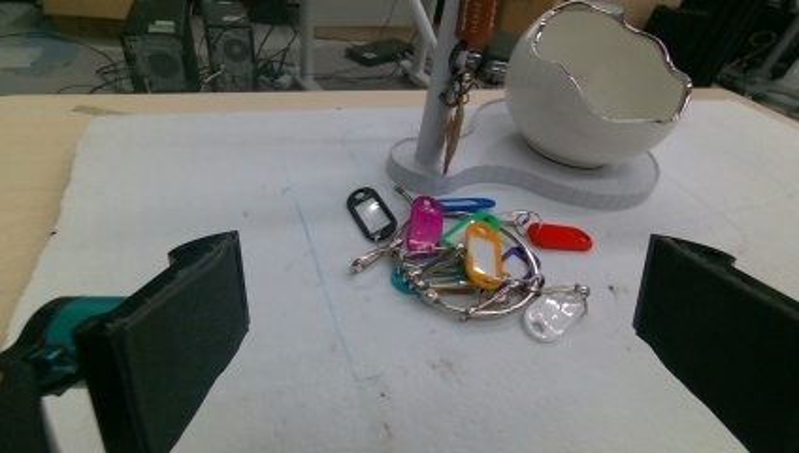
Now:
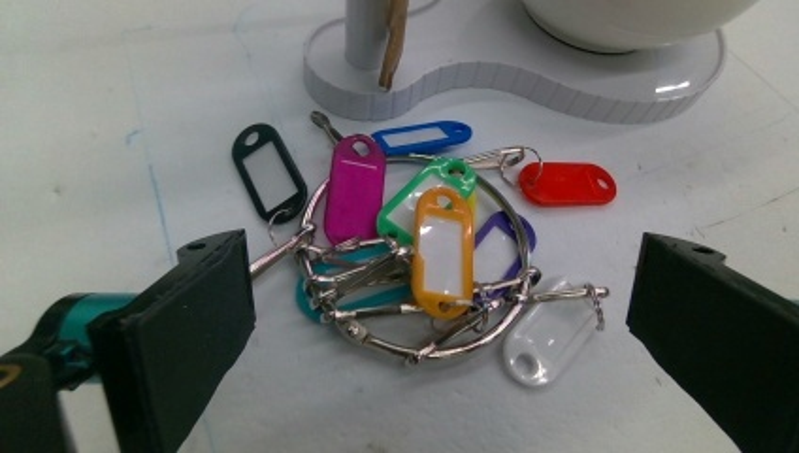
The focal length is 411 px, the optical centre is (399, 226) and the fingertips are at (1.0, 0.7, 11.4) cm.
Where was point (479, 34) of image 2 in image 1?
[498, 152]
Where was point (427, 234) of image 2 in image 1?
[473, 244]
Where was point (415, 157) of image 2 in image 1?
[460, 213]
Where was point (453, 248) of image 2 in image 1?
[489, 253]
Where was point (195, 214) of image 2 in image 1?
[325, 232]
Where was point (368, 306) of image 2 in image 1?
[438, 284]
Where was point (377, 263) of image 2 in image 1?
[444, 258]
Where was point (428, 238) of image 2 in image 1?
[474, 246]
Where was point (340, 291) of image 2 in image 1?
[421, 272]
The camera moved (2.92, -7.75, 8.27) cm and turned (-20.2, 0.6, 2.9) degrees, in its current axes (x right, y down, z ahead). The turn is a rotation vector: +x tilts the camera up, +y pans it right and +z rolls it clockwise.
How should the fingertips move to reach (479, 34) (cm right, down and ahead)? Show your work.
In image 1: (498, 152)
Lens distortion: small
With the camera's turn undone = (498, 152) rotated by (20.2, -0.6, -2.9) degrees = (499, -21)
Shift in y = -21 - 34 = -55 px
Pixels from centre = -21 - 226 = -247 px
Depth = (focal length * move down - pixels from centre * move ahead) / shift = (411 * (-7.75) - (-247) * 8.27) / (-55) = (-3185.25 - (-2042.69)) / (-55) = -1142.56 / (-55) = 20.8 cm
Right of the camera = (x - centre x) * depth / focal length = (479 - 399) * 20.8 / 411 = 4.0 cm
Down from the camera = (y - centre y) * depth / focal length = (34 - 226) * 20.8 / 411 = -9.7 cm
From the fingertips = (right, down, depth) - fingertips = (4.0, -9.7, 20.8) - (1.0, 0.7, 11.4) = (3.0, -10.4, 9.4) cm
Would closing now pinch that exact spot? no
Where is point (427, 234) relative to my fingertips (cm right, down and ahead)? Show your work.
In image 1: (473, 244)
Lens distortion: small
With the camera's turn undone = (473, 244) rotated by (20.2, -0.6, -2.9) degrees = (469, 91)
Shift in y = 91 - 234 = -143 px
Pixels from centre = 91 - 226 = -135 px
Depth = (focal length * move down - pixels from centre * move ahead) / shift = (411 * (-7.75) - (-135) * 8.27) / (-143) = (-3185.25 - (-1116.45)) / (-143) = -2068.8 / (-143) = 14.5 cm
Right of the camera = (x - centre x) * depth / focal length = (427 - 399) * 14.5 / 411 = 1.0 cm
Down from the camera = (y - centre y) * depth / focal length = (234 - 226) * 14.5 / 411 = 0.3 cm
From the fingertips = (right, down, depth) - fingertips = (1.0, 0.3, 14.5) - (1.0, 0.7, 11.4) = (0.0, -0.4, 3.1) cm
Would closing now pinch that exact spot? no
